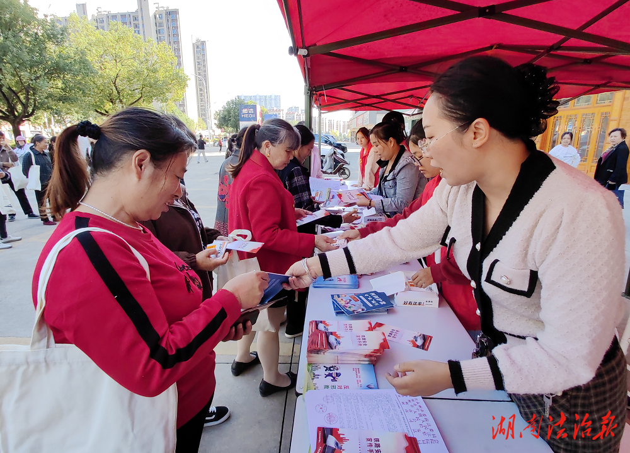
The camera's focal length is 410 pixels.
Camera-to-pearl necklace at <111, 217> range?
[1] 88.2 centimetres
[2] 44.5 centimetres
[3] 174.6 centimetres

[1]

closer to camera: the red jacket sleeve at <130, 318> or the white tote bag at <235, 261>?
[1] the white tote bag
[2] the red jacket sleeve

[2]

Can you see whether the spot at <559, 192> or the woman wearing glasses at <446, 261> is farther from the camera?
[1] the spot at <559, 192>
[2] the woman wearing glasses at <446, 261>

[2]

